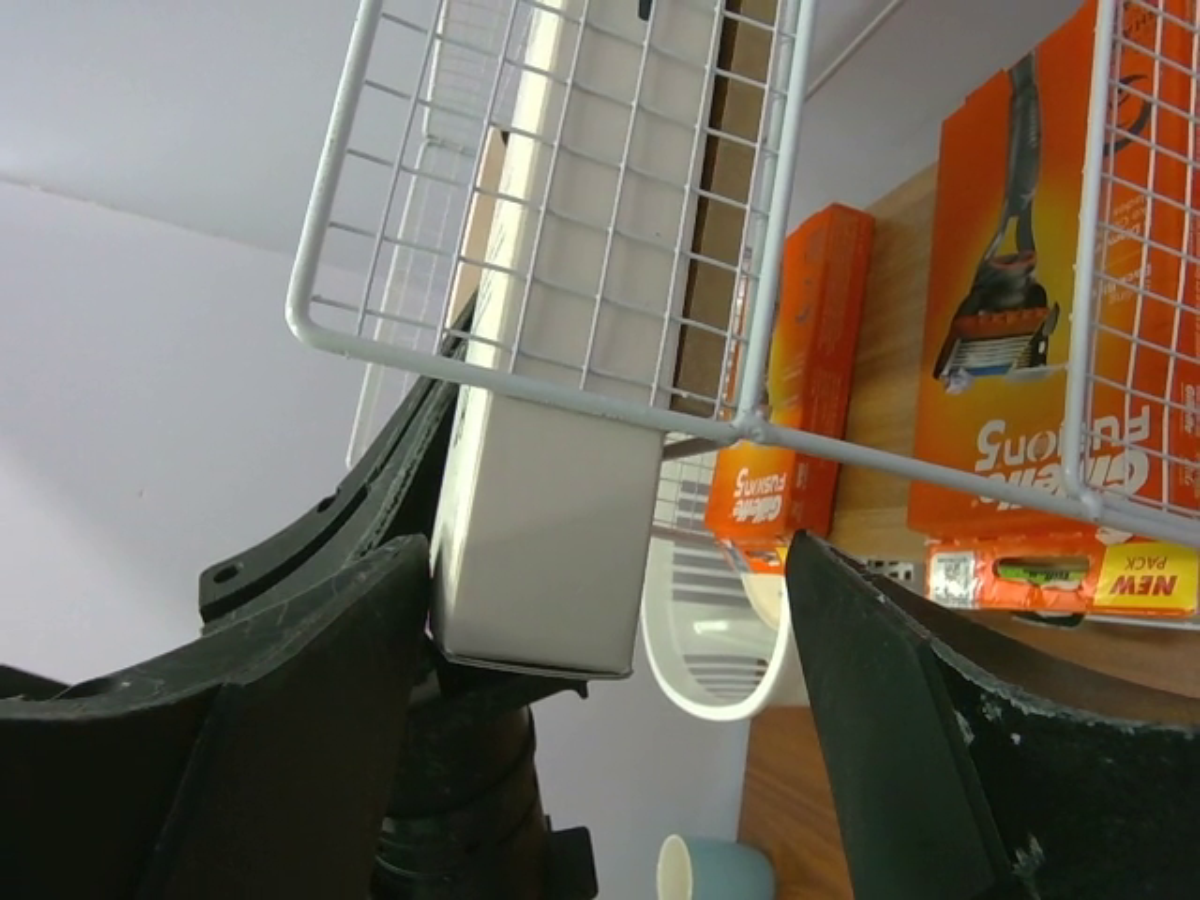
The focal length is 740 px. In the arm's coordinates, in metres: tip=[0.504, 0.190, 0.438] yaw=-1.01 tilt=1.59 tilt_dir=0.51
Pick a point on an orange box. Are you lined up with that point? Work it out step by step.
Orange box: pixel (1015, 141)
Going straight down, the gripper lands at: (1120, 663)
Gap right in the image ≈ 0.059 m, after correcting for the viewing angle (in raw pixels, the point is left of the landing spot)
Gap up in the image ≈ 0.173 m
Image right, in the arm's axes = (cos(yaw), sin(yaw)) = (cos(-1.01), sin(-1.01)) = (0.532, -0.847)
Image up, in the arm's axes = (-sin(yaw), cos(yaw)) = (0.847, 0.532)
Move = gap right × image right + gap up × image up = 0.059 × (0.532, -0.847) + 0.173 × (0.847, 0.532) = (0.178, 0.042) m
Goal = tip + move = (0.504, 0.190) + (0.178, 0.042) = (0.682, 0.232) m
Length of the move = √(0.178² + 0.042²) = 0.183 m
Lined up (within 0.02 m)? 0.183 ≥ 0.02, so no
